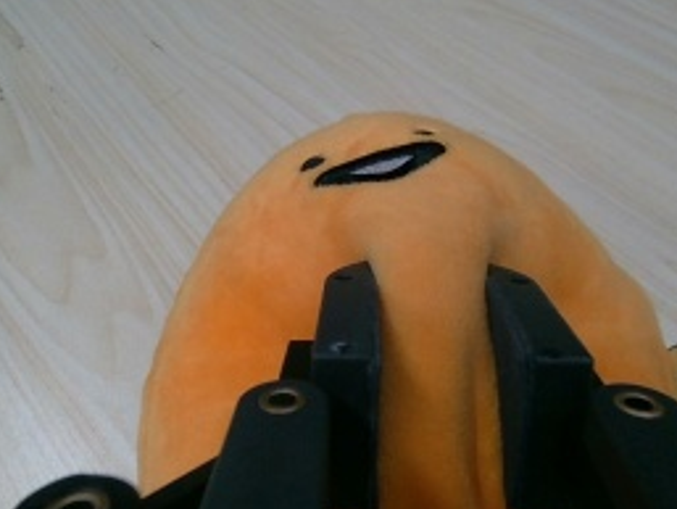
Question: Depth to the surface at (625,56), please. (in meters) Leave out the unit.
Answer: 0.281

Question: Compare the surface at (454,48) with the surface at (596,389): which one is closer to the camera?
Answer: surface at (596,389)

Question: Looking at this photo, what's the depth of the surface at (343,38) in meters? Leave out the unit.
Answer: 0.308

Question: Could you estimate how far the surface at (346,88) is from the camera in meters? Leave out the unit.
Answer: 0.285

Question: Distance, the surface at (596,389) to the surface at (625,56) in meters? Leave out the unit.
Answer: 0.267

